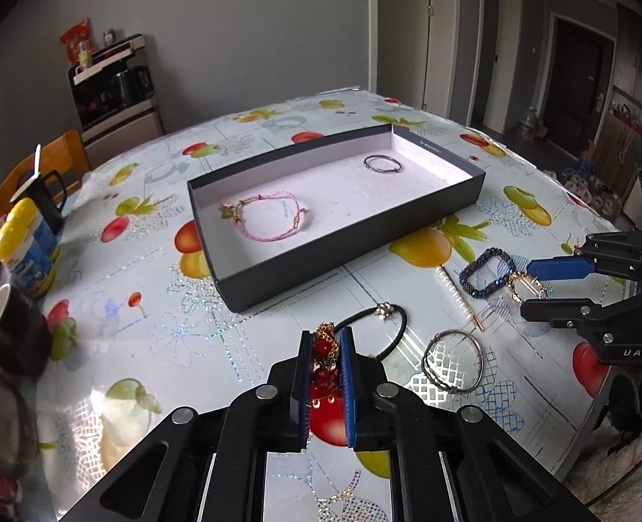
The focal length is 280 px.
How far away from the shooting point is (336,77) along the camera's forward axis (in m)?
1.40

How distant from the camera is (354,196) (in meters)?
0.29

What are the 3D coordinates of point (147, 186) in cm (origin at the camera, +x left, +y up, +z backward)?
(27.6, 12.0, -36.5)

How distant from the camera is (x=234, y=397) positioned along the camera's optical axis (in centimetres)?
15.6

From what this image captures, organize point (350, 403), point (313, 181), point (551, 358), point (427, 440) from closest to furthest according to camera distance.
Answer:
1. point (427, 440)
2. point (350, 403)
3. point (551, 358)
4. point (313, 181)

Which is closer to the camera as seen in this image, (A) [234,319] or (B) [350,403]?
(B) [350,403]

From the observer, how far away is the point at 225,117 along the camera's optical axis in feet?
1.87

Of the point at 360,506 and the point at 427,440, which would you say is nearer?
the point at 427,440

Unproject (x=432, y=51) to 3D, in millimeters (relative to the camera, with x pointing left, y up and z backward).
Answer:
(-929, 1808, -1706)

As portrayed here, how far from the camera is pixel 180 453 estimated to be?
0.159 ft

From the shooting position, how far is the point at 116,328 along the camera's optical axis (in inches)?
7.58

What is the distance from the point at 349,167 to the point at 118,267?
304 mm

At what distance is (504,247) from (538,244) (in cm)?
5.4

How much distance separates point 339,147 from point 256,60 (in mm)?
1245

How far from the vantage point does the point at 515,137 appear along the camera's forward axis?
2448mm

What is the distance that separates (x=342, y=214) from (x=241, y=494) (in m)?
0.25

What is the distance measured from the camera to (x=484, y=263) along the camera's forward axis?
8.69 inches
